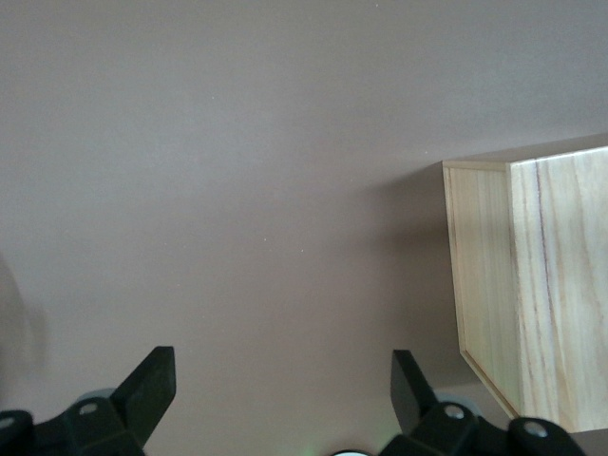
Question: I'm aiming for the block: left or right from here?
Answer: right

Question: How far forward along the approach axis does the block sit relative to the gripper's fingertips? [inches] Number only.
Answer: 9.5

